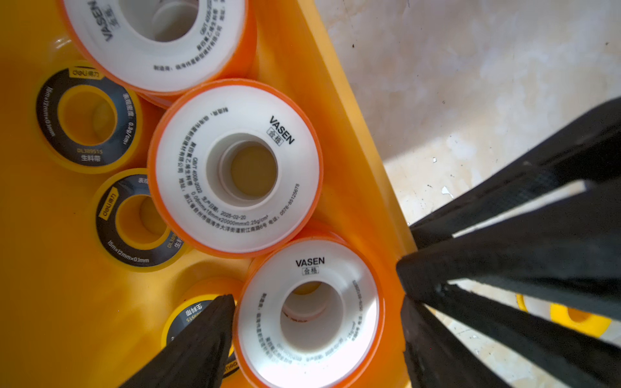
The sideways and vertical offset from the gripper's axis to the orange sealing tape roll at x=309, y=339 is 0.2 cm to the left and 1.7 cm down.
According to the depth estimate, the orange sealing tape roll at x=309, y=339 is 10.1 cm from the camera.
